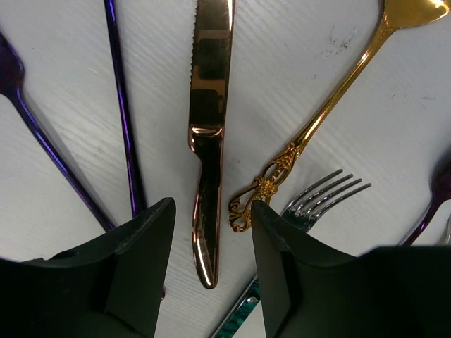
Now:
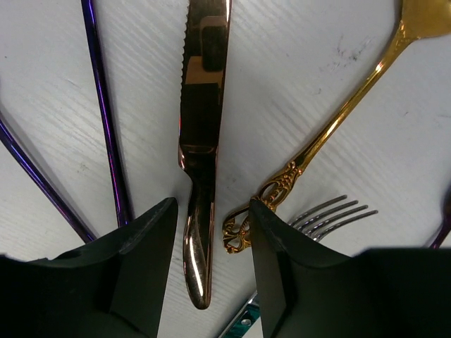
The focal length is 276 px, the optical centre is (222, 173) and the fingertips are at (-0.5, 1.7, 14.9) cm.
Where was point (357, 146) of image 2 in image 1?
[350, 127]
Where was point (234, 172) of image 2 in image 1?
[238, 154]
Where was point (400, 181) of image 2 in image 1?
[391, 160]
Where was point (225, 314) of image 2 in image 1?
[232, 294]
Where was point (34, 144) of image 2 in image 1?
[56, 129]
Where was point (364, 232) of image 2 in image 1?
[360, 209]
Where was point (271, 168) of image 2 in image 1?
[273, 150]
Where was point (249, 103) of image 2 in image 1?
[252, 89]
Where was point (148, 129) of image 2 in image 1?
[160, 114]
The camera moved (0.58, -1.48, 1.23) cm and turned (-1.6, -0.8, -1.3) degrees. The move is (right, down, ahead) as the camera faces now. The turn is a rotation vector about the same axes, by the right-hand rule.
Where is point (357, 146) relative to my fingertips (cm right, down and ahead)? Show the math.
Match in image 1: (350, 127)
Lens distortion: small
Corrected for the turn = (350, 127) rotated by (1.6, 0.8, 1.3) degrees = (356, 122)
Disparity in y = 122 - 146 = -24 px
Pixels from centre = 122 - 173 = -51 px
Depth = (focal length × move down - pixels from centre × move ahead) / disparity = (276 × (-1.48) - (-51) × 1.23) / (-24) = (-408.48 - (-62.73)) / (-24) = -345.75 / (-24) = 14.4 cm
Right of the camera = (x - centre x) × depth / focal length = (357 - 222) × 14.4 / 276 = 7.0 cm
Down from the camera = (y - centre y) × depth / focal length = (146 - 173) × 14.4 / 276 = -1.4 cm
From the fingertips = (right, down, depth) - fingertips = (7.0, -1.4, 14.4) - (-0.5, 1.7, 14.9) = (7.5, -3.1, -0.5) cm
Would closing now pinch that exact spot? no
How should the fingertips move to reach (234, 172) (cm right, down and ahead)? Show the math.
Match in image 1: (238, 154)
Lens distortion: small
Corrected for the turn = (238, 154) rotated by (1.6, 0.8, 1.3) degrees = (242, 147)
Disparity in y = 147 - 172 = -25 px
Pixels from centre = 147 - 173 = -26 px
Depth = (focal length × move down - pixels from centre × move ahead) / disparity = (276 × (-1.48) - (-26) × 1.23) / (-25) = (-408.48 - (-31.98)) / (-25) = -376.5 / (-25) = 15.1 cm
Right of the camera = (x - centre x) × depth / focal length = (234 - 222) × 15.1 / 276 = 0.7 cm
Down from the camera = (y - centre y) × depth / focal length = (172 - 173) × 15.1 / 276 = -0.1 cm
From the fingertips = (right, down, depth) - fingertips = (0.7, -0.1, 15.1) - (-0.5, 1.7, 14.9) = (1.2, -1.8, 0.2) cm
Would closing now pinch that exact spot? maybe
